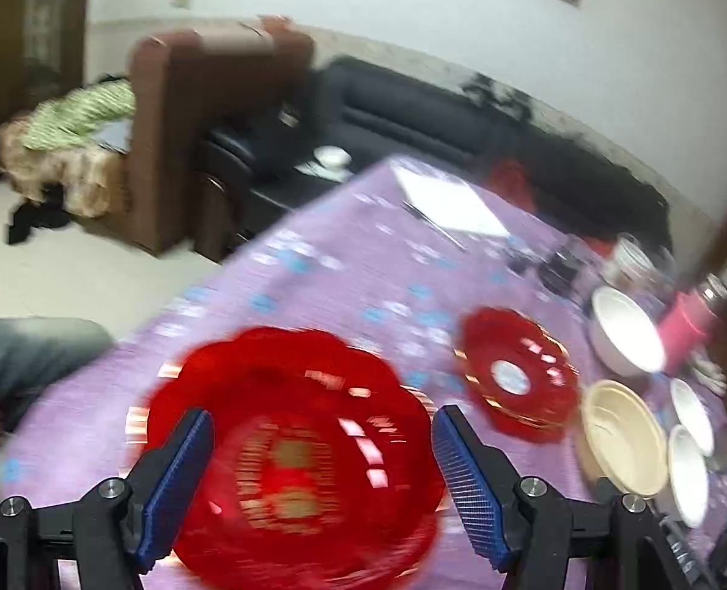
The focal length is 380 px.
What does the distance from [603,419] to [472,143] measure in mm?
1317

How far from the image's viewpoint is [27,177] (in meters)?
1.306

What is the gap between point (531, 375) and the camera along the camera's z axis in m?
0.382

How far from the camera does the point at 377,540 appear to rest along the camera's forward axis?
0.671ft

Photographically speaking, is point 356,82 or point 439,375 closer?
point 439,375

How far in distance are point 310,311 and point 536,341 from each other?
0.257 metres

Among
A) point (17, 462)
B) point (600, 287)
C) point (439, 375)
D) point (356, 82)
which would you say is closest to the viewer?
point (17, 462)

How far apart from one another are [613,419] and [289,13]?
2110mm

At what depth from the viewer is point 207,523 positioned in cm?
17.9

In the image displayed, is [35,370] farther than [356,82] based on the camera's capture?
No

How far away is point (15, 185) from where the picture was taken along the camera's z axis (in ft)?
4.568

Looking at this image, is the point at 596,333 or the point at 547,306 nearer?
the point at 596,333

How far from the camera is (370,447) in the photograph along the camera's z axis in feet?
0.818

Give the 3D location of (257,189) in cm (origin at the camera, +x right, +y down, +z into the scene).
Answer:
(-36.2, -37.4, 124.6)

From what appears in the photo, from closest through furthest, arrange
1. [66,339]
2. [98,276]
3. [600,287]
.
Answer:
[66,339] → [600,287] → [98,276]

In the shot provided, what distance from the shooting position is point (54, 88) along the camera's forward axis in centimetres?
183.5

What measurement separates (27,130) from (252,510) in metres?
2.133

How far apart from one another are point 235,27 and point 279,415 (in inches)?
58.82

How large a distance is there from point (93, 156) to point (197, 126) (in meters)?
0.488

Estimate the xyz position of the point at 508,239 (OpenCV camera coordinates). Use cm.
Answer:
(25.3, -9.7, 61.7)

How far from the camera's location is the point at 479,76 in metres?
1.414

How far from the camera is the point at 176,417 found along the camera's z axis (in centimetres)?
19.9

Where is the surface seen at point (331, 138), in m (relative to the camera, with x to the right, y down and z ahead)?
(-0.122, -0.666, 1.501)
